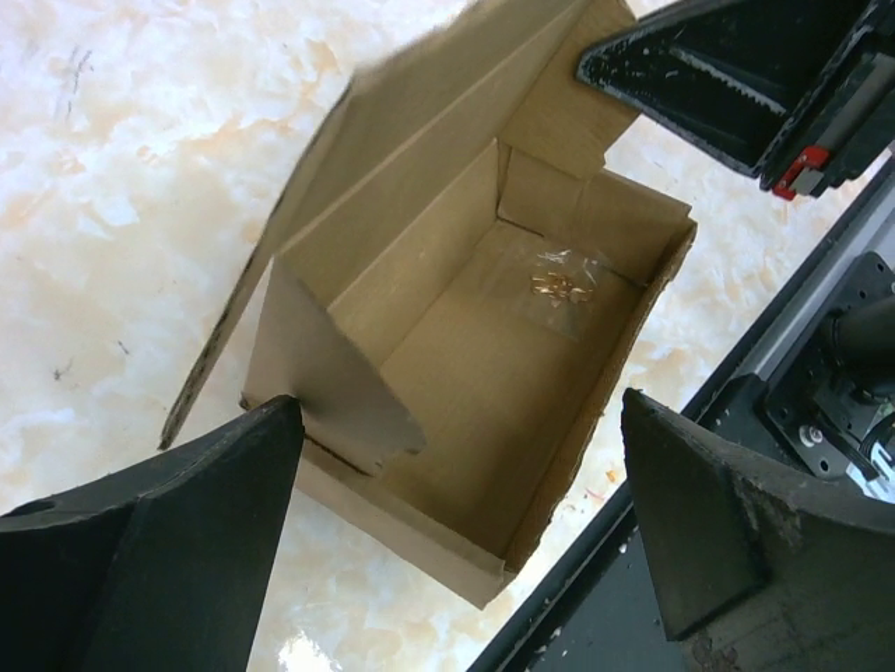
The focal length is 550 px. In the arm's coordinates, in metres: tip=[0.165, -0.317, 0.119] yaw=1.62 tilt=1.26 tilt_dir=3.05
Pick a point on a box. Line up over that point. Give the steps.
Box: at (467, 273)
Going straight down, the gripper lands at: (368, 457)
Offset right in the picture ≈ 0.047 m
Offset up in the picture ≈ 0.099 m
Picture right, in the arm's axes = (cos(yaw), sin(yaw)) = (cos(1.62), sin(1.62)) = (-0.049, 0.999)
Picture up, in the arm's axes = (-sin(yaw), cos(yaw)) = (-0.999, -0.049)
Move = offset right · picture right + offset up · picture up = 0.047 · (-0.049, 0.999) + 0.099 · (-0.999, -0.049) = (-0.101, 0.042) m
Target = tip + move = (0.165, -0.317) + (-0.101, 0.042) = (0.064, -0.275) m
Length of the move = √((-0.101)² + 0.042²) = 0.109 m
Lined up to begin with (within 0.02 m)? 0.109 ≥ 0.02, so no
